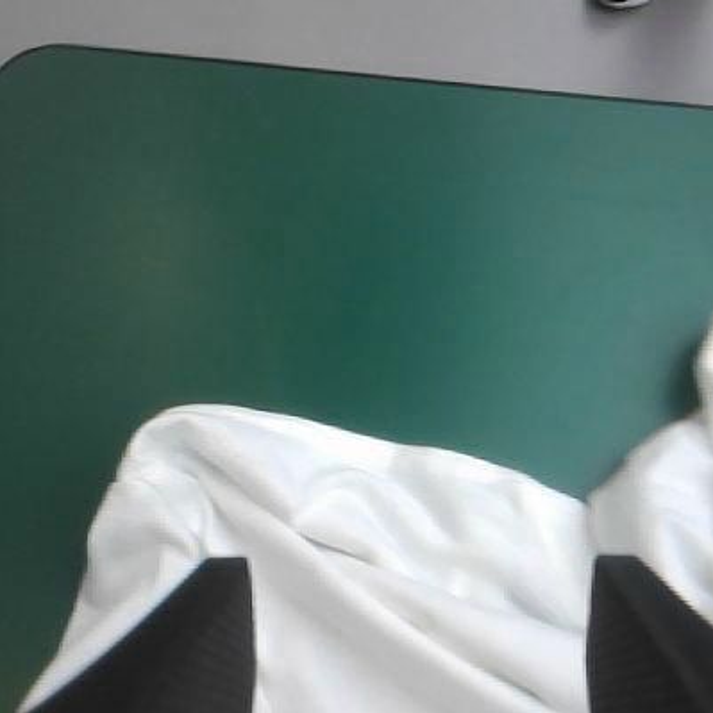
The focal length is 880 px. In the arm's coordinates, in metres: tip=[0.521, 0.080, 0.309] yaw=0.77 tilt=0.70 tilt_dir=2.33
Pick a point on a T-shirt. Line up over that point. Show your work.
T-shirt: at (445, 608)
Going straight down, the gripper lands at: (422, 663)
Gap right in the image ≈ 0.009 m
Gap up in the image ≈ 0.019 m
Image right, in the arm's axes = (cos(yaw), sin(yaw)) = (cos(0.77), sin(0.77)) = (0.718, 0.696)
Image up, in the arm's axes = (-sin(yaw), cos(yaw)) = (-0.696, 0.718)
Move = gap right * image right + gap up * image up = 0.009 * (0.718, 0.696) + 0.019 * (-0.696, 0.718) = (-0.007, 0.020) m
New position = tip + move = (0.521, 0.080) + (-0.007, 0.020) = (0.514, 0.100) m
Length of the move = sqrt((-0.007)^2 + 0.020^2) = 0.021 m
Lined up before the move (within 0.02 m)? 0.021 >= 0.02, so no
